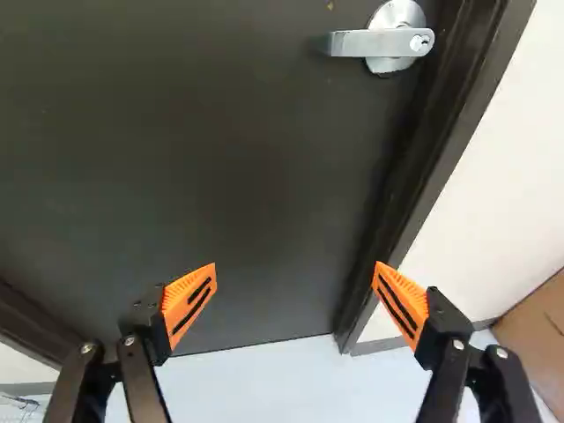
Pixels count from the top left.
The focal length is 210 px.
| farther one between the spot at pixel (492, 242) and the spot at pixel (520, 102) | The spot at pixel (492, 242) |
| farther one between the spot at pixel (116, 180) and the spot at pixel (298, 278) | The spot at pixel (298, 278) |
| farther one between the spot at pixel (241, 316) and the spot at pixel (70, 382) | The spot at pixel (241, 316) |
